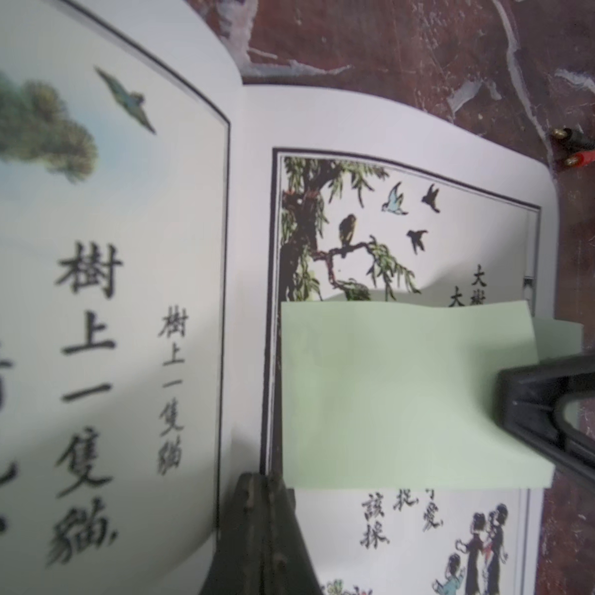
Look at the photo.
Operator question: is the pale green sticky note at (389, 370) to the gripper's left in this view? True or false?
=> false
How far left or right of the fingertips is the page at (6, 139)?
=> Estimate: 1.8 in to the left.
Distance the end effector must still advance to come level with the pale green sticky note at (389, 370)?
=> Estimated 0.9 in.
